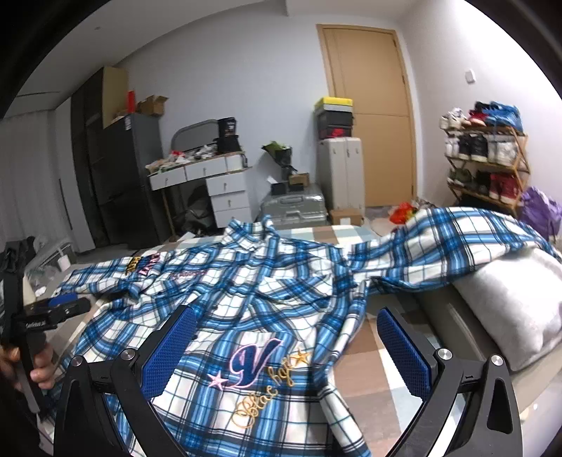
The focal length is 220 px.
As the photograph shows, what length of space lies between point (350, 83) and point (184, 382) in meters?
2.548

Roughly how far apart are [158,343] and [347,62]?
264.0 centimetres

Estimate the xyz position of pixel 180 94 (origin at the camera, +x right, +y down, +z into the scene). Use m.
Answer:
(-1.149, -1.598, 1.719)

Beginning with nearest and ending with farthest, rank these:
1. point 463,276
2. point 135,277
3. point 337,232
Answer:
point 463,276
point 135,277
point 337,232

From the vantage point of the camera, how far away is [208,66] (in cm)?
162.6

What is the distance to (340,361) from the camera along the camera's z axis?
0.213 m

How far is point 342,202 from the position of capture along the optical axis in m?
1.671

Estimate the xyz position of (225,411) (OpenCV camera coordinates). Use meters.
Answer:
(-0.058, 0.159, 0.151)

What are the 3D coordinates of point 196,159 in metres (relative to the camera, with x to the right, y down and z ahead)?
(-0.798, -0.731, 1.698)

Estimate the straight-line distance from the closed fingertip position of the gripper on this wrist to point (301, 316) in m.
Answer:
0.156

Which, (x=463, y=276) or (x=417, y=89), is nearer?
(x=463, y=276)

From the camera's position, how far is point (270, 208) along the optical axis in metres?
1.530

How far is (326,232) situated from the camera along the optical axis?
572 millimetres

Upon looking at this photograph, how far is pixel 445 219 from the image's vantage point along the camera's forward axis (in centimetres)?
25.4

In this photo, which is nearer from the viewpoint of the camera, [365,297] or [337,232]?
[365,297]

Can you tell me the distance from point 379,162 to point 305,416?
239.2cm

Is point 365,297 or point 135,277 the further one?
point 135,277

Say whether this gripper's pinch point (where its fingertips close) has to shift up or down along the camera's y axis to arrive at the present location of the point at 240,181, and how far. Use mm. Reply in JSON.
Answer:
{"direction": "up", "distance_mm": 534}

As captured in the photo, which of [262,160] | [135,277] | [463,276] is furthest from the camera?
[262,160]

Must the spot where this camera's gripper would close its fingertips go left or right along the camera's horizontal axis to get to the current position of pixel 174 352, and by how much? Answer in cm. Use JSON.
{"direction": "left", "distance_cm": 5.1}

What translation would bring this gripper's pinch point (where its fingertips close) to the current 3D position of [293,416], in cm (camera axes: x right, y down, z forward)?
(0.4, 12.1, 2.0)

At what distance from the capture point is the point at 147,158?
1.693m

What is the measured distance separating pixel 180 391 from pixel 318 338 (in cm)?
15.9

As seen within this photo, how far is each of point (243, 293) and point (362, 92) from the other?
2.394 metres

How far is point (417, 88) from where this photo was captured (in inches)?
66.07

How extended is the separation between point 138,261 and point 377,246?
21.07 inches

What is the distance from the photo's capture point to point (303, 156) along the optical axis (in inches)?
79.84
